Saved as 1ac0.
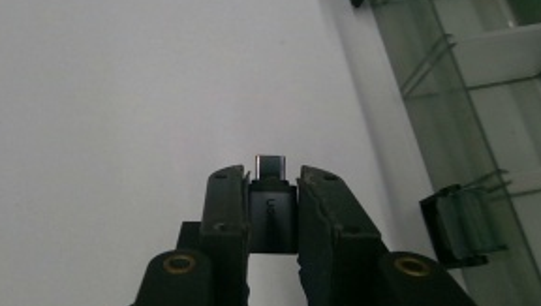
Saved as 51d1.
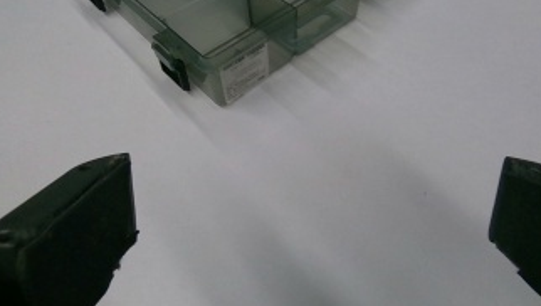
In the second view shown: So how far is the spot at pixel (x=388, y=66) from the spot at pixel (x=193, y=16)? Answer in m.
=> About 0.128 m.
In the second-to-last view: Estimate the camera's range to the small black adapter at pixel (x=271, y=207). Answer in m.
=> About 0.091 m.
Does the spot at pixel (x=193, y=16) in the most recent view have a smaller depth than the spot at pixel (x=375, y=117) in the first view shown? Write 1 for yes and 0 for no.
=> 0
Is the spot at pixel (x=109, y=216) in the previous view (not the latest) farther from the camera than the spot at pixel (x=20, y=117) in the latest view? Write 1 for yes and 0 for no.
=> 0
